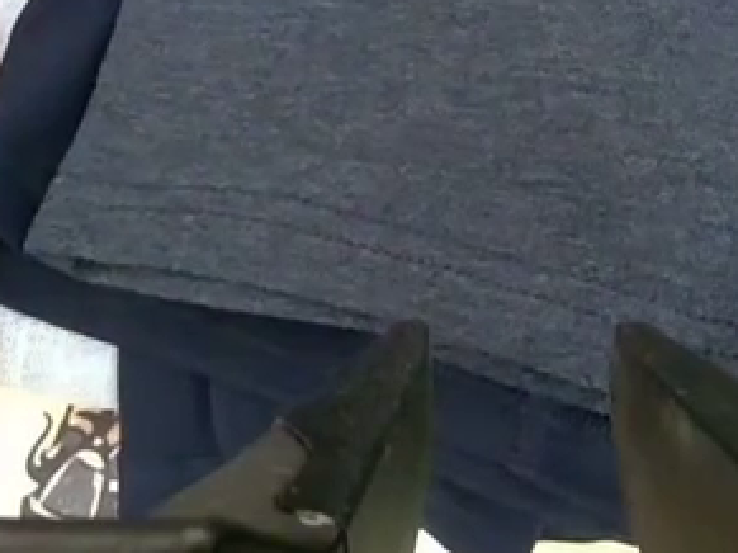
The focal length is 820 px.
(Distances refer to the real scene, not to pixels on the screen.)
Q1. Quick check: how far is point [460, 404] from point [82, 333]?
A1. ~9 centimetres

Q2. Quick check: how far is point [305, 107] from point [105, 34]?
A2. ~6 centimetres

Q3. From the camera, how far is point [305, 107]?
A3. ~18 centimetres

Q4. What is the distance between the camera and point [163, 229]?
A4. ~18 centimetres

